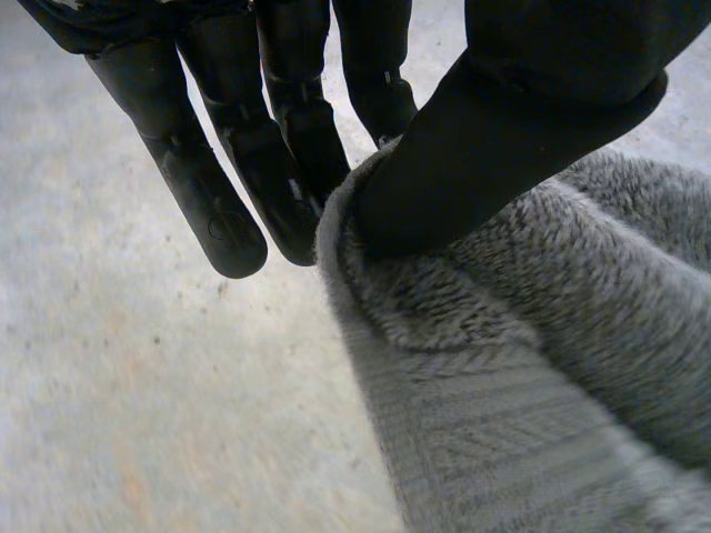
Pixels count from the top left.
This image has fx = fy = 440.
Question: Depth reading at the grey speckled floor at [133, 389] in cm?
Answer: 51.0 centimeters.

Question: Give me the depth of pixel [137, 304]. I need it in cm.
Answer: 56.5 centimeters.

Question: What's the distance between the grey speckled floor at [133, 389] and pixel [137, 304] in cm?
Answer: 11.2 centimeters.

